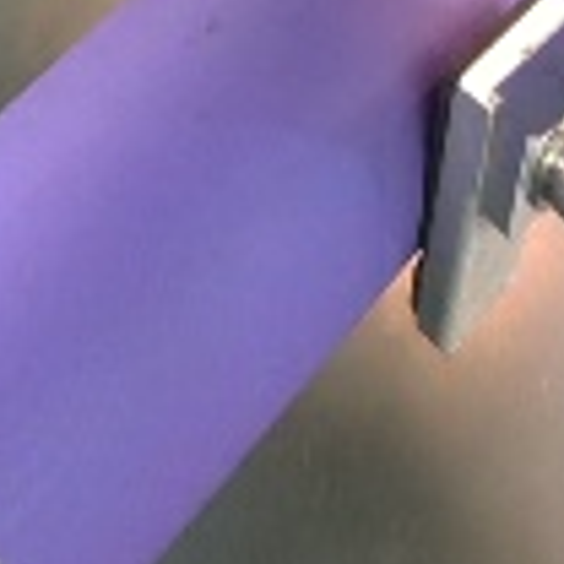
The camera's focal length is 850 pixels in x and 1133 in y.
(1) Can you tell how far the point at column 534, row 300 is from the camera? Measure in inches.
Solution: Roughly 7.2 in
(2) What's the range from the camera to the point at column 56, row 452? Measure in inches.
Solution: Roughly 4.3 in
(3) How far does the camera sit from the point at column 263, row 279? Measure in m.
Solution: Roughly 0.122 m
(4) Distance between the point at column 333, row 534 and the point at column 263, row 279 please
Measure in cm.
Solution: Roughly 5.3 cm
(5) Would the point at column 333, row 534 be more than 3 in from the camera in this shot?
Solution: Yes
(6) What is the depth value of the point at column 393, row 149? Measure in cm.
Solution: Roughly 13.2 cm
